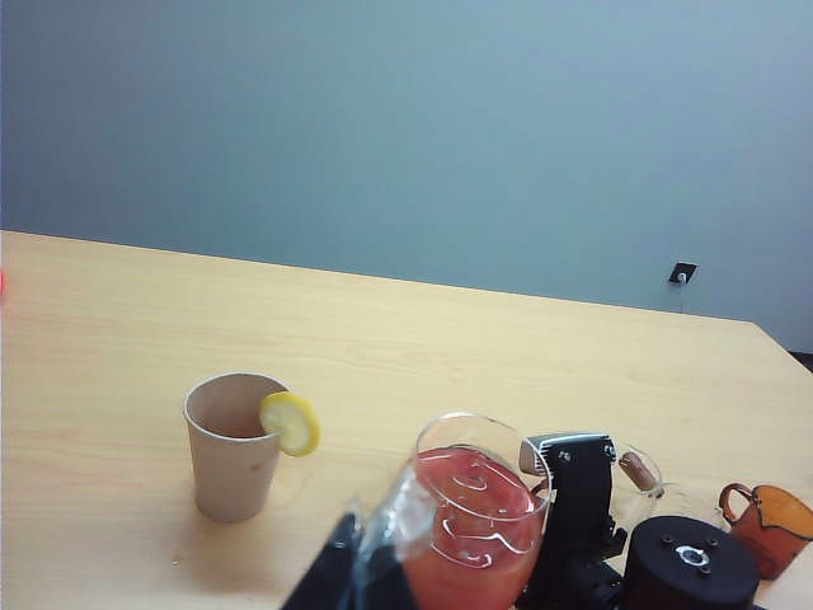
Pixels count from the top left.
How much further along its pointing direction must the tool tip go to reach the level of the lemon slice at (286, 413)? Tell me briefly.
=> The lemon slice at (286, 413): 24.4 cm.
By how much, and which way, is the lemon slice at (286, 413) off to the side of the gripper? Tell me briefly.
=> Probably 8.3 cm left.
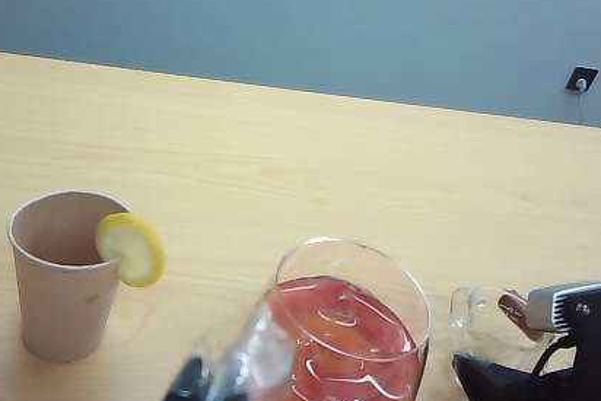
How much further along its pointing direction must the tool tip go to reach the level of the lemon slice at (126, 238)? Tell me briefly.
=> The lemon slice at (126, 238): 24.6 cm.
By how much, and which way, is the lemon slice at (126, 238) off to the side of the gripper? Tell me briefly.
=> Probably 8.1 cm left.
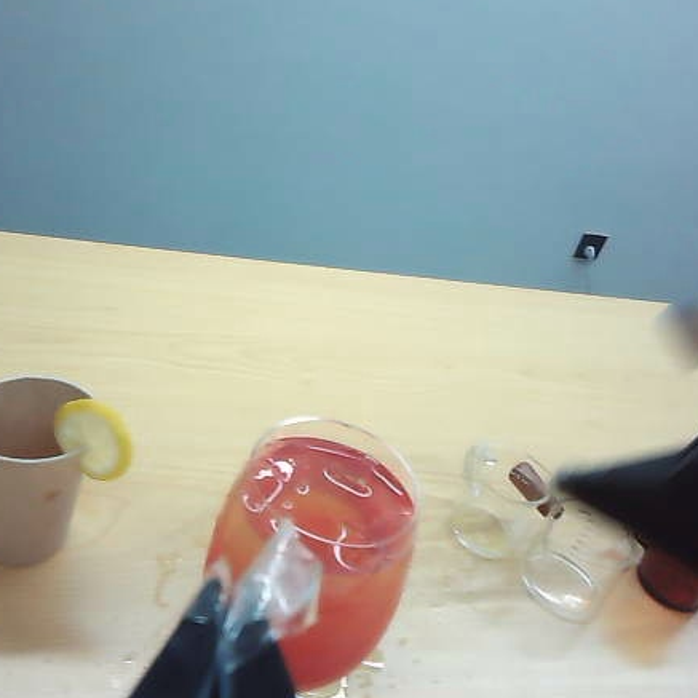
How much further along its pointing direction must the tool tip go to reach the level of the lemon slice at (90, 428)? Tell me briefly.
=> The lemon slice at (90, 428): 24.7 cm.
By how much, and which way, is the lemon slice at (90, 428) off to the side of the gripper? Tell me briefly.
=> Probably 10.5 cm left.
